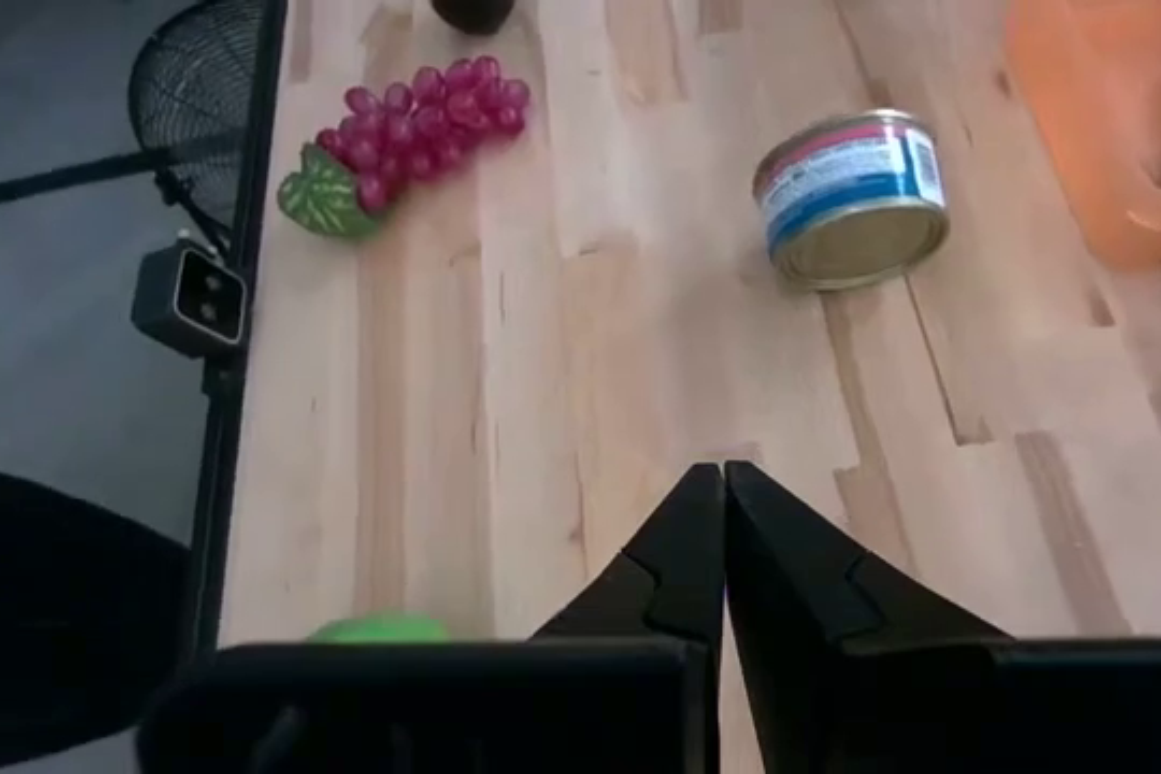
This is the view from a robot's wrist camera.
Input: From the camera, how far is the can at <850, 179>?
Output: roughly 28.7 cm
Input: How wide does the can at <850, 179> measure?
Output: roughly 7.4 cm
